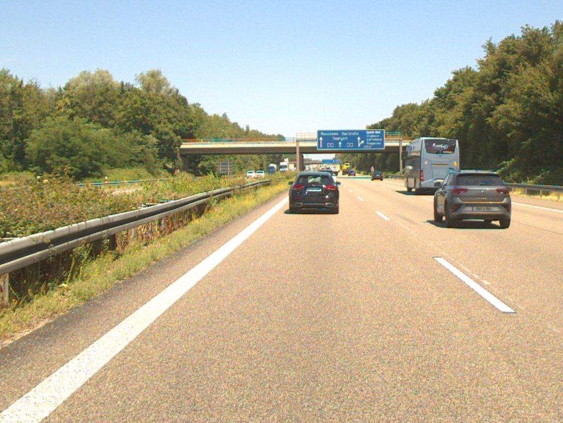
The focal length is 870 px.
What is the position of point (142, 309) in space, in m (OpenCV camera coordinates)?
(-1.50, 1.01, 9.69)

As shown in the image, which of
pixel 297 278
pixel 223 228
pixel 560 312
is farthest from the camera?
pixel 223 228

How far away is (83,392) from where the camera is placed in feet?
20.3

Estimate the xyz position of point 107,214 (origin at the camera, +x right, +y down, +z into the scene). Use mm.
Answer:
(-2593, 43, 13325)

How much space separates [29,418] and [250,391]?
4.83 feet

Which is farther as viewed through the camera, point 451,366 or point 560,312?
point 560,312

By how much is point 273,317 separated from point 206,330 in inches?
34.6

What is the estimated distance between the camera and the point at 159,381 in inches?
256

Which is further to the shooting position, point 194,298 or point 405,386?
point 194,298

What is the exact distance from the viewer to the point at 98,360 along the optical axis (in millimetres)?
7200

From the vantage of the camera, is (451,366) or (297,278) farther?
(297,278)

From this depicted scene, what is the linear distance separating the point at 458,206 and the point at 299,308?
43.3 ft

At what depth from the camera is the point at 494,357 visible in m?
7.27

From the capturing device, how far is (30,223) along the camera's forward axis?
10539 mm

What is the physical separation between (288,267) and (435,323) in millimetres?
5167

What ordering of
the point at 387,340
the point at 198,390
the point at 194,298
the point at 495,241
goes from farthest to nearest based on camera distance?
the point at 495,241 → the point at 194,298 → the point at 387,340 → the point at 198,390

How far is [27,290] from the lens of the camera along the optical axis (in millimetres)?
10258

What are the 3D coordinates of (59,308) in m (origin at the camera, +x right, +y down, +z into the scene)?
(-2.34, 0.98, 9.51)

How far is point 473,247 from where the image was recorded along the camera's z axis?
17.8 m

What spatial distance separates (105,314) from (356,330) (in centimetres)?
274

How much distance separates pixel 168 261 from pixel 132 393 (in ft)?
28.8

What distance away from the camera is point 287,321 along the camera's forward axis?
8999 mm

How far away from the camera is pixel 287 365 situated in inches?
275
